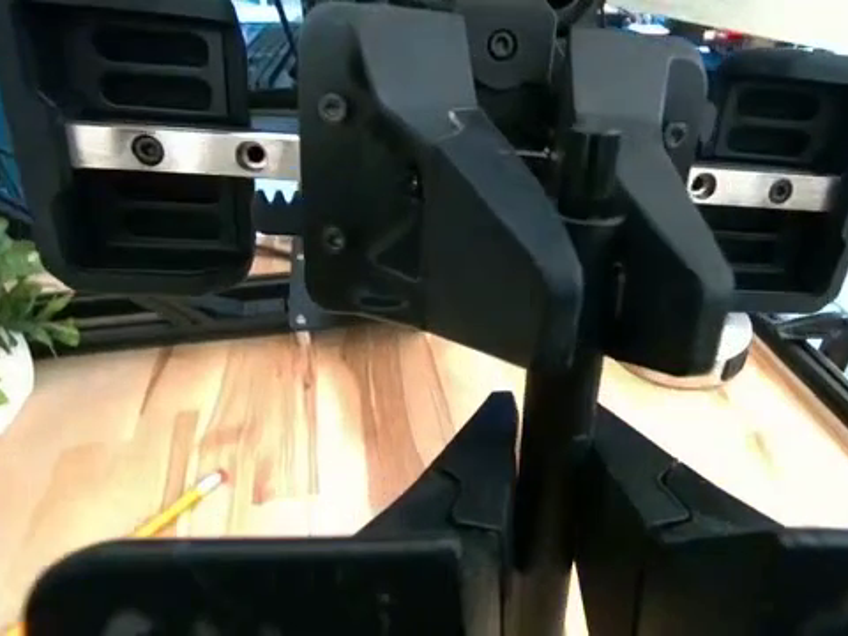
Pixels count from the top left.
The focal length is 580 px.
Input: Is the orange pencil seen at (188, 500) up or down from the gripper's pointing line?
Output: down
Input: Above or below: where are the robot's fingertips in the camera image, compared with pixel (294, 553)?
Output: above
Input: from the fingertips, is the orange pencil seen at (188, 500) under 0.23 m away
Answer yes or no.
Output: no
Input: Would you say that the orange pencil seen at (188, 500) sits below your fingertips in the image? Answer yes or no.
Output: yes
